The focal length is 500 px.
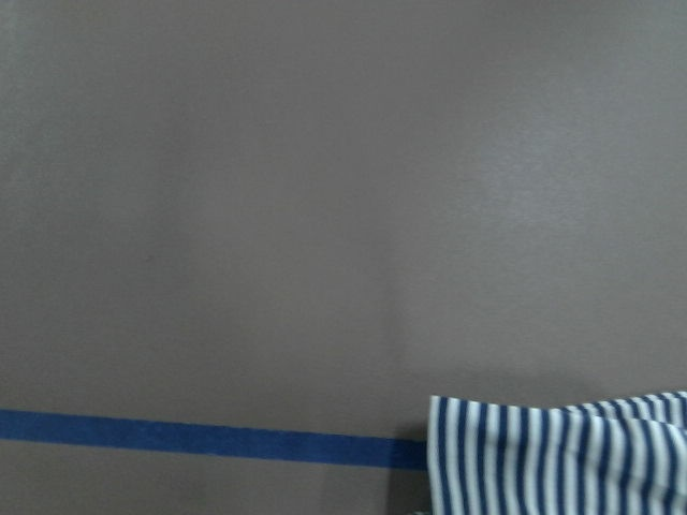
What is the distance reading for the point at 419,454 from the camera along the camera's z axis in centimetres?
16.4

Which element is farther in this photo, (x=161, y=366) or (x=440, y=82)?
(x=440, y=82)

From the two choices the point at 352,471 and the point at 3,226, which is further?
the point at 3,226

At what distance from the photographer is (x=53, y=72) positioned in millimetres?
221

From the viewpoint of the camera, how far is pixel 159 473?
0.545 ft

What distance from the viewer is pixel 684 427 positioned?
16.0cm

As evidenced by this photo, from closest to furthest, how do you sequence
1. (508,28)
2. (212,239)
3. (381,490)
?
(381,490)
(212,239)
(508,28)

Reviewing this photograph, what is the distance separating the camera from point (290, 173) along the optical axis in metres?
0.200

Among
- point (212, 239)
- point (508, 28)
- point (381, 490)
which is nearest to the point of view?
point (381, 490)

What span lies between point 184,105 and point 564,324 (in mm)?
174

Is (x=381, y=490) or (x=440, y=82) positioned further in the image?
(x=440, y=82)

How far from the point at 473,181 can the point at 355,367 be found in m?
0.085

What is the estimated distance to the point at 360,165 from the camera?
0.200 metres

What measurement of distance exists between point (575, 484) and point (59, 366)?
0.590ft

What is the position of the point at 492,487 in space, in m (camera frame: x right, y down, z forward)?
(0.047, 0.072, 0.157)

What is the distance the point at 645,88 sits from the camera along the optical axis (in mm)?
206

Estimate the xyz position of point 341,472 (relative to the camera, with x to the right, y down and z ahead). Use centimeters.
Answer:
(-0.1, 7.0, 16.4)

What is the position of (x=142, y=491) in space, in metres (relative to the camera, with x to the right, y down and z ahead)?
(-0.067, 0.076, 0.164)

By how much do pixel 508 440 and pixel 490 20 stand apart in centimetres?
17.4

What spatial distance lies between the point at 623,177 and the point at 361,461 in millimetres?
145

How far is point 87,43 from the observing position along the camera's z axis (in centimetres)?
22.6

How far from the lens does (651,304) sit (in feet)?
0.581

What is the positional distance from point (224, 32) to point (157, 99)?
0.044 m
